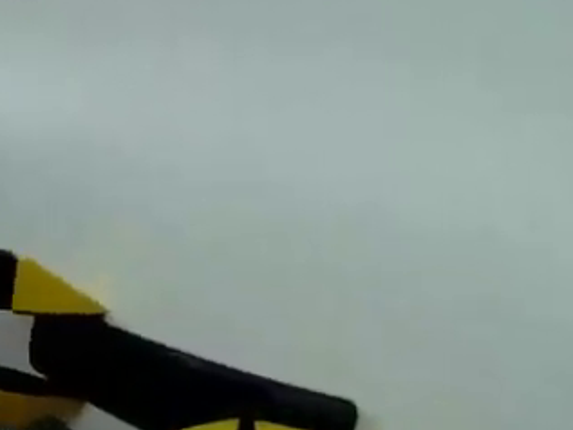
the depth at point [47, 107], in metres? No need to be exact.
Approximately 0.20 m

Please report the distance between the lens and point [272, 373]. Use metres. No need to be exact.
Approximately 0.13 m

Which is farther out, point [26, 31] or point [467, 374]?
Point [26, 31]

Is point [140, 215] more than 0.2 m from where the picture was taken?
Nope

depth of point [488, 158]
Use metres. No need to be exact.
Approximately 0.14 m

